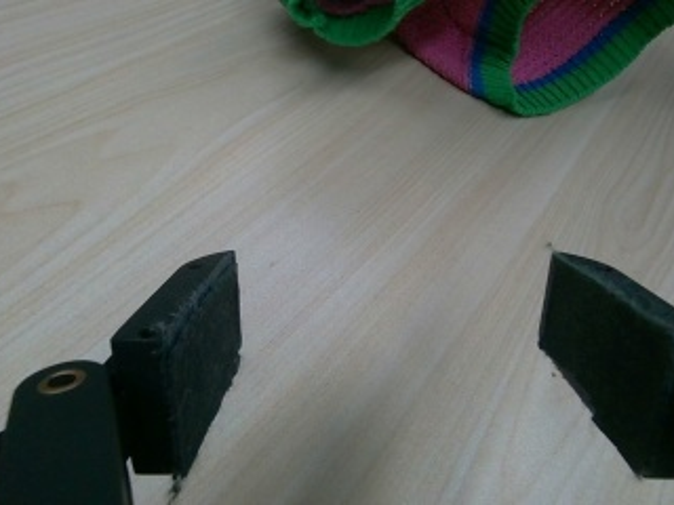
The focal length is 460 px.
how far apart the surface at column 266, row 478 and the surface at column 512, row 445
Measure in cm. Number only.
7.3
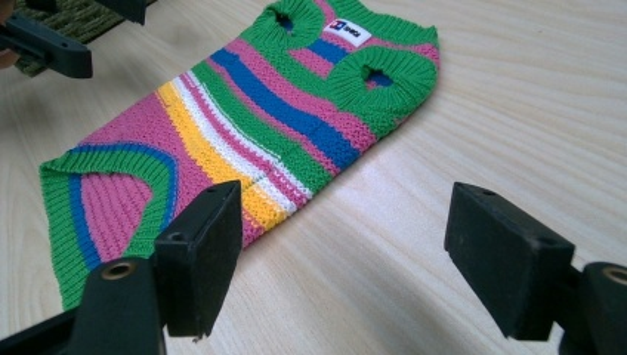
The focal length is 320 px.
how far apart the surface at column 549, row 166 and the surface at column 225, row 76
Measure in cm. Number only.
20.7
